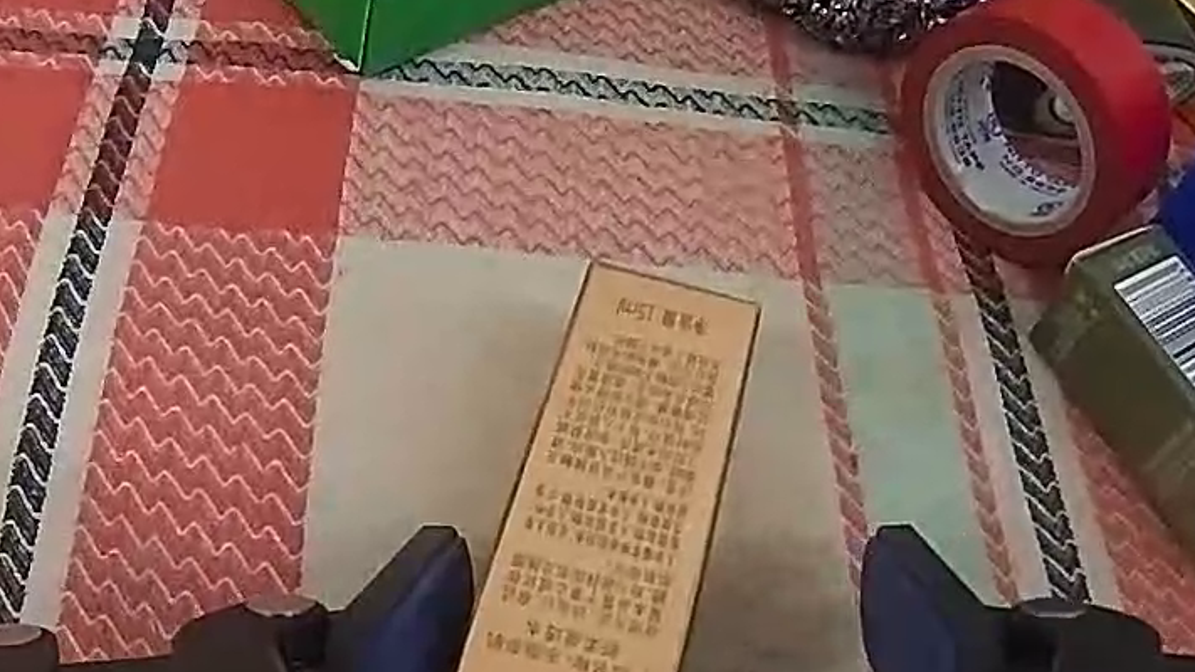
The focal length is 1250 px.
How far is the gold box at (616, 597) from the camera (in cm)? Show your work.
Physical span ≈ 2.3 cm
Edge pixels: (487, 565), (692, 616)
Apparent span = √((692 - 487)² + (616 - 565)²) = 211 px
Distance = focal length · physical span / apparent span = 1250 · 2.3 / 211 = 13.6 cm
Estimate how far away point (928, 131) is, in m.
0.223
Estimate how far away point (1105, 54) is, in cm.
19.8
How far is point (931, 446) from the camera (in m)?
0.194
